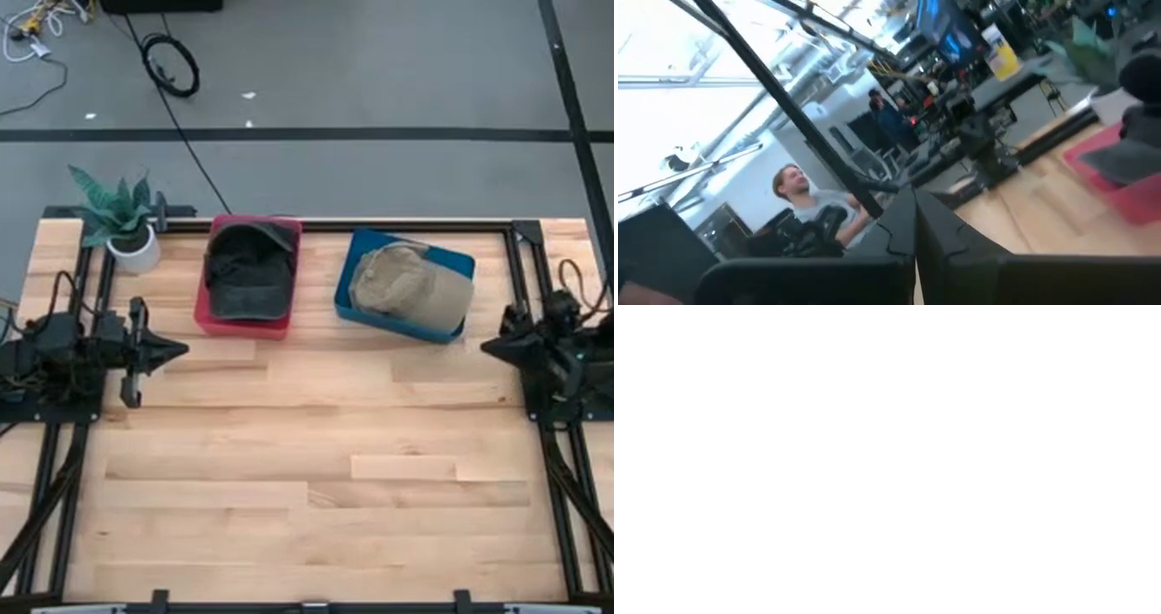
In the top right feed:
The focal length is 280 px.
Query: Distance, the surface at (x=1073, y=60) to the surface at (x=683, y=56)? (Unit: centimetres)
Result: Roughly 360.4 cm
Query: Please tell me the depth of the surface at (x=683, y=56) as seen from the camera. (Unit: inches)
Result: Roughly 115.5 in
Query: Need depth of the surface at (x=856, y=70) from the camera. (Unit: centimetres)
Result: Roughly 502.1 cm
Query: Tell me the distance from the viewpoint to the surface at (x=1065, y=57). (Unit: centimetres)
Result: Roughly 61.7 cm
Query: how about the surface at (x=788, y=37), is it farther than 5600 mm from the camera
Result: No
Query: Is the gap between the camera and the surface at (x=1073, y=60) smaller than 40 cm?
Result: No
